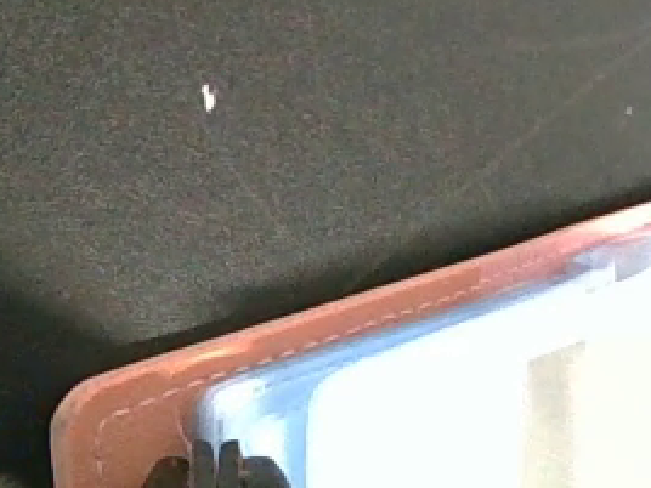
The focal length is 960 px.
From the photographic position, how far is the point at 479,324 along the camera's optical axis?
0.389ft

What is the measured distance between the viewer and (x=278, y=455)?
104mm

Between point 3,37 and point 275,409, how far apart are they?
1.87 inches

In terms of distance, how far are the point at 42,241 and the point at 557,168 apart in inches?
3.13

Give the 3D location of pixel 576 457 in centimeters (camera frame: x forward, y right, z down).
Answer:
(13.5, 3.3, 2.8)

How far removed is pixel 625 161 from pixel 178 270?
0.081 meters

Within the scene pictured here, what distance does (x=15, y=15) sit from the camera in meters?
0.083

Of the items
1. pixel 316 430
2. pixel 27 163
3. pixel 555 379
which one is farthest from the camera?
pixel 555 379

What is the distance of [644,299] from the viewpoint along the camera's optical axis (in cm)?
13.5

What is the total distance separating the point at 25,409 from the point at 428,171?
0.191 feet

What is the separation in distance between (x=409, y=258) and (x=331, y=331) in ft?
0.054

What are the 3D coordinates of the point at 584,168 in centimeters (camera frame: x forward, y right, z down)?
(14.4, 3.7, -1.1)

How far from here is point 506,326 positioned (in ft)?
0.395

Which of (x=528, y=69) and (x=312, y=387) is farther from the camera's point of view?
(x=528, y=69)

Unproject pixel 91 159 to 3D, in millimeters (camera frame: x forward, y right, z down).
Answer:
(90, -23, -8)

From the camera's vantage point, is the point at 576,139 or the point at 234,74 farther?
the point at 576,139

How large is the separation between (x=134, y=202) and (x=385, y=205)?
1.39 inches

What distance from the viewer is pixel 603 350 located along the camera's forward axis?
133 mm

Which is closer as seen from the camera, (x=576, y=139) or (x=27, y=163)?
(x=27, y=163)

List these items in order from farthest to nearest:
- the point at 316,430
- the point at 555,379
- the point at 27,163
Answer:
the point at 555,379 → the point at 316,430 → the point at 27,163

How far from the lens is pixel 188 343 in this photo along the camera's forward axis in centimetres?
10.1

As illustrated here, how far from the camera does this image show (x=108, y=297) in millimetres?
94

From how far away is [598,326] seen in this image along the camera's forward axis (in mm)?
131
